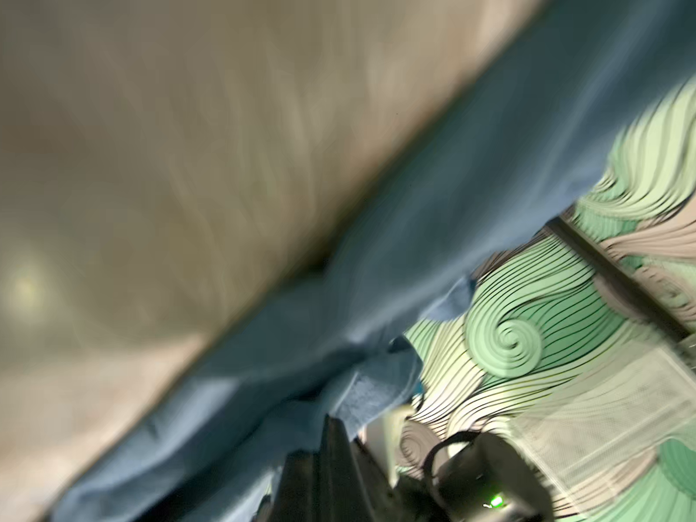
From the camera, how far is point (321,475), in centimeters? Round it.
7 cm

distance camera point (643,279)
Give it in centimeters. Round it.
60 cm

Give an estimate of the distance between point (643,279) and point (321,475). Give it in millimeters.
758 mm

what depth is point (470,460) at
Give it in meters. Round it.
0.25 m

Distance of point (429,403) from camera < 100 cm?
yes

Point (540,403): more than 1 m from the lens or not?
no

